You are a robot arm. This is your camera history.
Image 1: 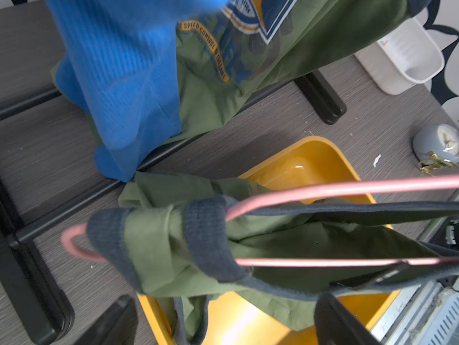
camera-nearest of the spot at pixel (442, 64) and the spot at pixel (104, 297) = the spot at pixel (104, 297)
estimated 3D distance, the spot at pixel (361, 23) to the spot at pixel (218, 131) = 24.7 centimeters
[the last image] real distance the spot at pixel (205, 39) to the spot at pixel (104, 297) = 34.7 centimeters
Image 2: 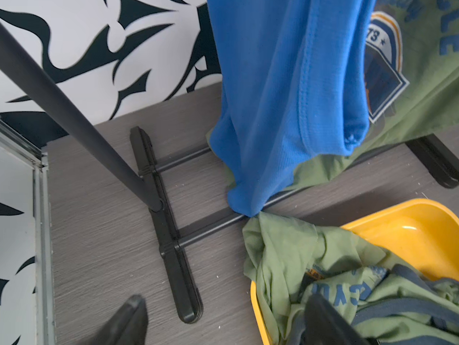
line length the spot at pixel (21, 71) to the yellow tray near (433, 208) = 56.0 centimeters
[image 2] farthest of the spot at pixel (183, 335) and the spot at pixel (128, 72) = the spot at pixel (128, 72)
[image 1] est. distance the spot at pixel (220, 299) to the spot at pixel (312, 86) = 40.0 centimeters
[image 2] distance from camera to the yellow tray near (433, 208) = 41.7 centimeters
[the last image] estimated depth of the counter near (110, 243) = 47.9 centimeters
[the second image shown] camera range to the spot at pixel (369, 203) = 49.0 centimeters
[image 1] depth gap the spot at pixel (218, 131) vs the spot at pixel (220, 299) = 8.3 centimeters
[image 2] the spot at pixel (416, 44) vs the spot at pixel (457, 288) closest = the spot at pixel (416, 44)
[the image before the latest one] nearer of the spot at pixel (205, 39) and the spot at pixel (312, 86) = the spot at pixel (205, 39)
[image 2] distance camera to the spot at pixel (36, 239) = 51.4 centimeters
